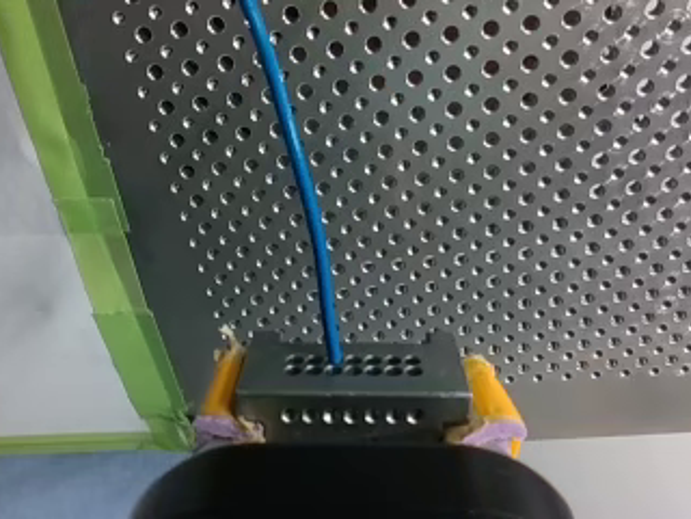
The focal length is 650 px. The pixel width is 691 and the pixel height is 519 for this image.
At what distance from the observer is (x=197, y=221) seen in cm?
41.3

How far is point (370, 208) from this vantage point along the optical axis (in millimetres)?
400

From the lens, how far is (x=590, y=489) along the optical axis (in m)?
0.54

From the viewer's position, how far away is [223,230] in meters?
0.42

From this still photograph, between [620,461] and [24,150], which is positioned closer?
[24,150]

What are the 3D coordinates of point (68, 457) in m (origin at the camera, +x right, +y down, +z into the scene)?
(-0.279, 0.199, 0.653)

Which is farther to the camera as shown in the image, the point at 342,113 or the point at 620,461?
the point at 620,461

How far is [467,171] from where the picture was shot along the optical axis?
382 millimetres

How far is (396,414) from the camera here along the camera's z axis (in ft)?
0.41

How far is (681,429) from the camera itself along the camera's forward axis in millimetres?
491

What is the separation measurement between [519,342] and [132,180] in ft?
0.91

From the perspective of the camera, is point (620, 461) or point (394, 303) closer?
point (394, 303)

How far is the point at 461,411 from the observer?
12.4cm

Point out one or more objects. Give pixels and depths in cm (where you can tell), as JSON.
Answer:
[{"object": "blue cable", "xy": [305, 184]}, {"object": "dark connector", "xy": [353, 368], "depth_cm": 12.9}, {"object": "perforated tabletop", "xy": [556, 195], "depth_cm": 39.0}]

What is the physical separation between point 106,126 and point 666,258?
1.139 ft

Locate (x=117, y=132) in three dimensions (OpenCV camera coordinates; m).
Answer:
(-0.133, -0.074, 0.383)

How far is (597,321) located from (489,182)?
13.2 cm

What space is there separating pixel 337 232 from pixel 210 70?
0.12 metres
